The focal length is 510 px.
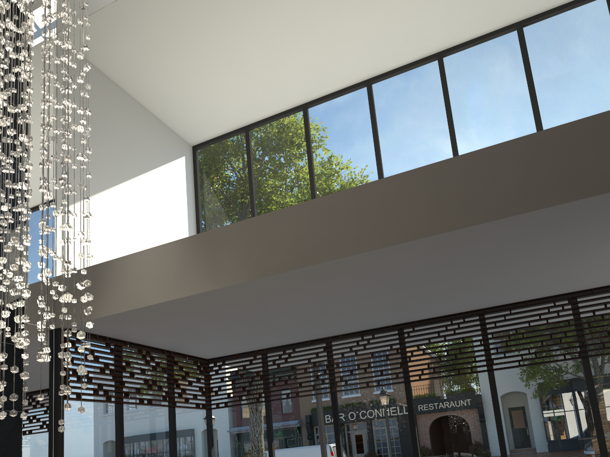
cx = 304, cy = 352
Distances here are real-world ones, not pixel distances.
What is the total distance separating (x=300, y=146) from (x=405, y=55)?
161 cm

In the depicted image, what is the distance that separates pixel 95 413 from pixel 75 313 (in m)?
1.01

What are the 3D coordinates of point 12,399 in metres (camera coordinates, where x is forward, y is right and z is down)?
(3.00, -1.71, 0.28)

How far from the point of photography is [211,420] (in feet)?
21.6

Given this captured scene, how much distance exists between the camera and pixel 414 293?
15.0 feet

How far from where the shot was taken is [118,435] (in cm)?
512

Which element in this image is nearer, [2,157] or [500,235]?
[2,157]

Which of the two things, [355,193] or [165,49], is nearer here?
[355,193]

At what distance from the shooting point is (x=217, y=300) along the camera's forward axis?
428cm

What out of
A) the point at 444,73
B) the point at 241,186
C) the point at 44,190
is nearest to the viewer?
the point at 44,190

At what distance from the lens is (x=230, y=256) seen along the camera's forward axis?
3980mm

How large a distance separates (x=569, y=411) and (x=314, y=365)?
2691mm

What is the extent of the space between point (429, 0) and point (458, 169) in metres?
3.13

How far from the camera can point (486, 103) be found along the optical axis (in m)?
5.70

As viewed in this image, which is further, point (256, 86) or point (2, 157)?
point (256, 86)

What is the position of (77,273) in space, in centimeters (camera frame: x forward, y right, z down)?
(465, -206, -71)

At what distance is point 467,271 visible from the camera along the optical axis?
410 centimetres

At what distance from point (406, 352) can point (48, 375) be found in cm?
354

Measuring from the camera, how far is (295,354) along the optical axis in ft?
20.4

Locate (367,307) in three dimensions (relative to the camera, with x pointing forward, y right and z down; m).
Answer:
(4.89, 0.60, -0.42)

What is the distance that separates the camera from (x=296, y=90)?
6423mm

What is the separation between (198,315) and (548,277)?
122 inches

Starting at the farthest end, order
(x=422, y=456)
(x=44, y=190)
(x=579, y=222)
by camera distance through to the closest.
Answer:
(x=422, y=456) → (x=579, y=222) → (x=44, y=190)
